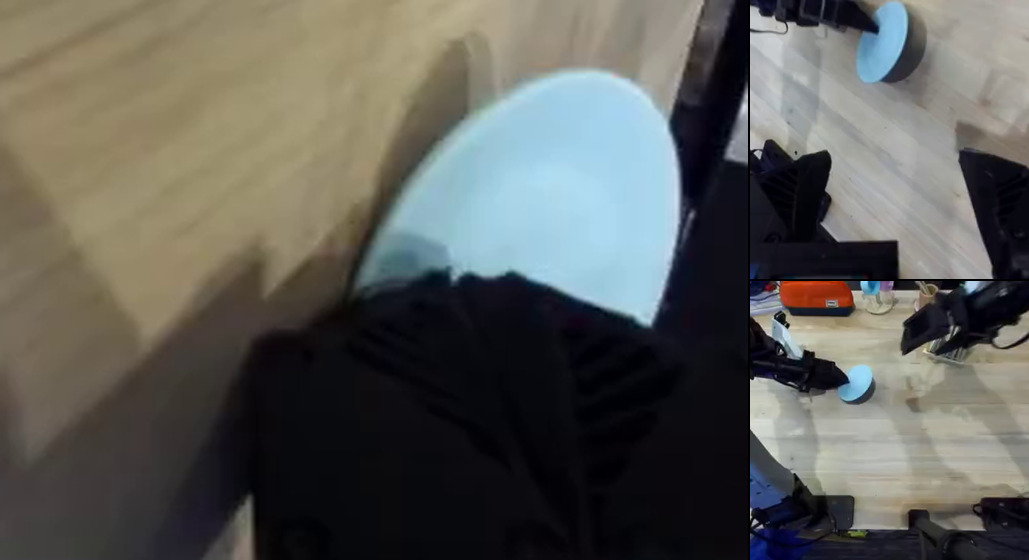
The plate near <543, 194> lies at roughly 22 cm from the camera.
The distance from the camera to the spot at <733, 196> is 240 cm.
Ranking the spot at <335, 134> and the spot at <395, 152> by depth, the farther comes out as the spot at <395, 152>.
